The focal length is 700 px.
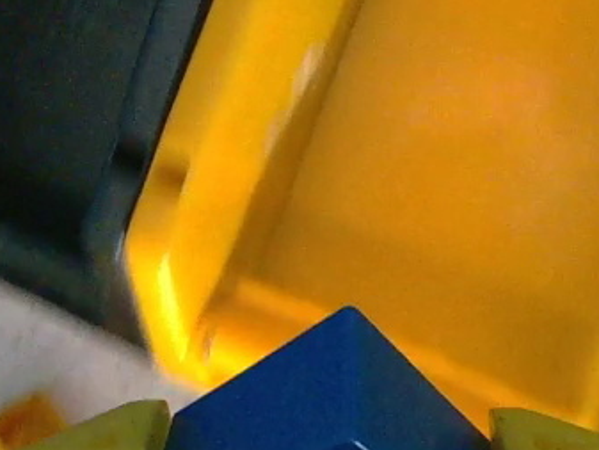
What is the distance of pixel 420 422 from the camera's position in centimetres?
7.9

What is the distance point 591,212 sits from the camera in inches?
7.36

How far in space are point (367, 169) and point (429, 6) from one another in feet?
0.16

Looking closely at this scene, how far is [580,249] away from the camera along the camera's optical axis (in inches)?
7.41

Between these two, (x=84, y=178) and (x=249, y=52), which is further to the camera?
(x=84, y=178)

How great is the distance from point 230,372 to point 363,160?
0.229 ft

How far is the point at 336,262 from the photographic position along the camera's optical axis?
0.20m

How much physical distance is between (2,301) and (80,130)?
63 millimetres

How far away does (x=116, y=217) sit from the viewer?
135 millimetres

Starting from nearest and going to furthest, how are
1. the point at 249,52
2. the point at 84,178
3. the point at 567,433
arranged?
the point at 567,433
the point at 249,52
the point at 84,178

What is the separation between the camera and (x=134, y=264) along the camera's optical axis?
5.33 inches

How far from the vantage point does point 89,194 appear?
218 mm

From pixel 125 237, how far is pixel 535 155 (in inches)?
4.50

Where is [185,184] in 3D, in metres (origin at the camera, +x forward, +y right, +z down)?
(0.129, -0.021, -0.008)

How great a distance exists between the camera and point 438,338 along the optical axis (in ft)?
0.65

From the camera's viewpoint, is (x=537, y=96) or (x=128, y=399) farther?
(x=128, y=399)

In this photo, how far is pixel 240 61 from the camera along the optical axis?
0.13 meters

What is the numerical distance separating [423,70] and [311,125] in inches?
1.38

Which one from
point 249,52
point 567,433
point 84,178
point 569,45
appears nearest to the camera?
point 567,433

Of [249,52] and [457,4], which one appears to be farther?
[457,4]

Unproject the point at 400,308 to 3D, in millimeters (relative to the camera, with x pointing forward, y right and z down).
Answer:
(199, 29, 24)

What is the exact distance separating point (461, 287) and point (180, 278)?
0.09m

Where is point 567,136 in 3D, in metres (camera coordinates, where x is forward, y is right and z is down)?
(0.186, 0.073, -0.024)
